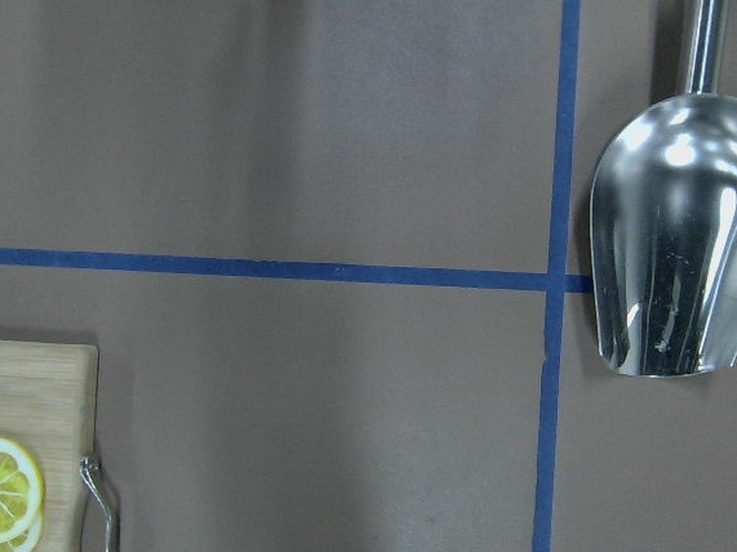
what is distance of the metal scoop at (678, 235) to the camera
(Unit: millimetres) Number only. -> 299
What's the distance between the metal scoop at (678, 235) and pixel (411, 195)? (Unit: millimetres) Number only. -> 137
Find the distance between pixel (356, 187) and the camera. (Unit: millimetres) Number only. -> 336
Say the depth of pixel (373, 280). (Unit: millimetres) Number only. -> 336
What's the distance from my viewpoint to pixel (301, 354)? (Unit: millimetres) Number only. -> 337
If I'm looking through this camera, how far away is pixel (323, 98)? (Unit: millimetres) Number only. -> 338
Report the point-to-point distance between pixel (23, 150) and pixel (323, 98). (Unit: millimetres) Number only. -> 177
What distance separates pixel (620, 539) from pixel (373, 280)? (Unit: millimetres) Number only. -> 197
